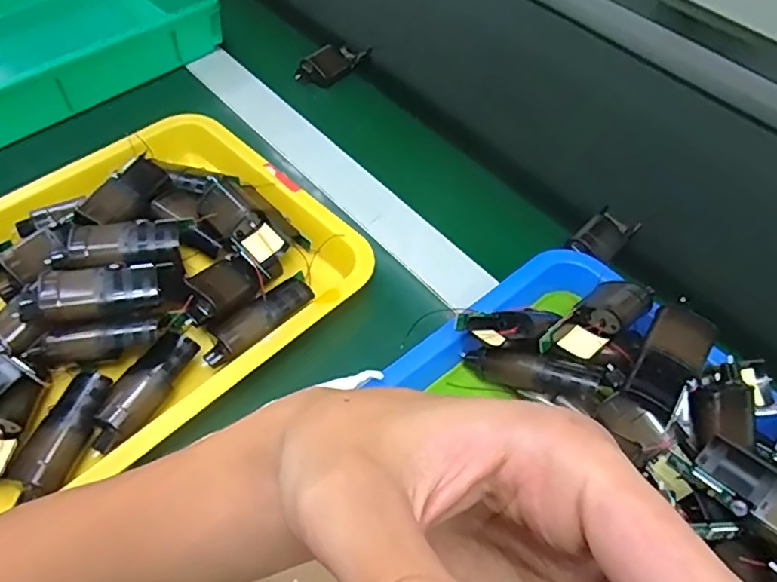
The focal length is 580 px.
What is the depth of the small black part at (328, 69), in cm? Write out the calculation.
Opposite edges: (294, 79), (371, 48)
Real span ~ 9.3 cm
Apparent span = sqrt((371 - 294)**2 + (79 - 48)**2) = 83 px
Depth = focal length * real span / apparent span = 580 * 9.3 / 83 = 65.0 cm
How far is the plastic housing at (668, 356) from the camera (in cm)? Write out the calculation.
Opposite edges: (693, 312), (647, 409)
Real span ~ 6.7 cm
Apparent span = sqrt((693 - 647)**2 + (409 - 312)**2) = 107 px
Depth = focal length * real span / apparent span = 580 * 6.7 / 107 = 36.3 cm
